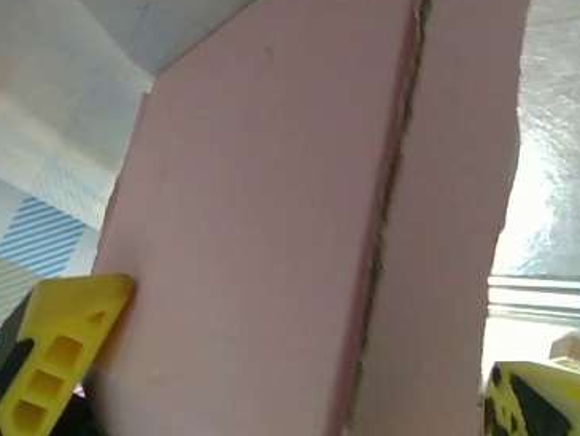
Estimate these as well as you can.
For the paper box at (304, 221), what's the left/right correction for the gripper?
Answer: 0.5 inches to the right
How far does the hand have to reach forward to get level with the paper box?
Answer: about 1.6 inches
